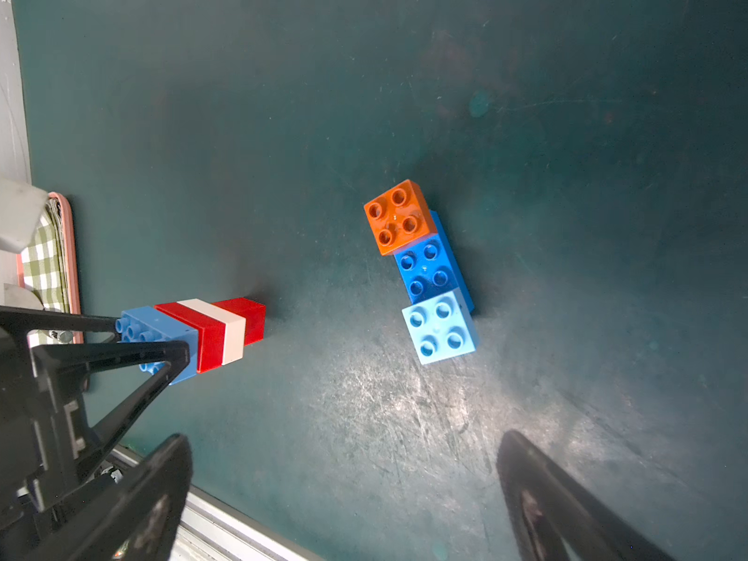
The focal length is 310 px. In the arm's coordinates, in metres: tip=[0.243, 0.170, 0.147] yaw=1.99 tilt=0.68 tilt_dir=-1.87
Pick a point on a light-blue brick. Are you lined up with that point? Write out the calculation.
Light-blue brick: at (440, 326)
Going straight down, the gripper lands at: (425, 366)
Error right in the image ≈ 0.007 m
Error up in the image ≈ 0.023 m
Image right, in the arm's axes = (cos(yaw), sin(yaw)) = (cos(1.99), sin(1.99)) = (-0.407, 0.913)
Image up, in the arm's axes = (-sin(yaw), cos(yaw)) = (-0.913, -0.407)
Move = error right × image right + error up × image up = 0.007 × (-0.407, 0.913) + 0.023 × (-0.913, -0.407) = (-0.024, -0.003) m
Goal = tip + move = (0.243, 0.170) + (-0.024, -0.003) = (0.219, 0.167) m
Length of the move = √((-0.024)² + (-0.003)²) = 0.024 m
Lined up (within 0.02 m)? 0.024 ≥ 0.02, so no
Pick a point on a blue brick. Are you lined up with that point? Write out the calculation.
Blue brick: at (426, 269)
Going straight down, the gripper lands at: (425, 366)
Error right in the image ≈ -0.006 m
Error up in the image ≈ 0.051 m
Image right, in the arm's axes = (cos(yaw), sin(yaw)) = (cos(1.99), sin(1.99)) = (-0.407, 0.913)
Image up, in the arm's axes = (-sin(yaw), cos(yaw)) = (-0.913, -0.407)
Move = error right × image right + error up × image up = -0.006 × (-0.407, 0.913) + 0.051 × (-0.913, -0.407) = (-0.044, -0.026) m
Goal = tip + move = (0.243, 0.170) + (-0.044, -0.026) = (0.199, 0.144) m
Length of the move = √((-0.044)² + (-0.026)²) = 0.051 m
Lined up (within 0.02 m)? 0.051 ≥ 0.02, so no
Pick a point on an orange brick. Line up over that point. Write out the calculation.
Orange brick: at (400, 216)
Going straight down, the gripper lands at: (425, 366)
Error right in the image ≈ -0.016 m
Error up in the image ≈ 0.080 m
Image right, in the arm's axes = (cos(yaw), sin(yaw)) = (cos(1.99), sin(1.99)) = (-0.407, 0.913)
Image up, in the arm's axes = (-sin(yaw), cos(yaw)) = (-0.913, -0.407)
Move = error right × image right + error up × image up = -0.016 × (-0.407, 0.913) + 0.080 × (-0.913, -0.407) = (-0.067, -0.047) m
Goal = tip + move = (0.243, 0.170) + (-0.067, -0.047) = (0.176, 0.123) m
Length of the move = √((-0.067)² + (-0.047)²) = 0.082 m
Already lined up (within 0.02 m)? 0.082 ≥ 0.02, so no
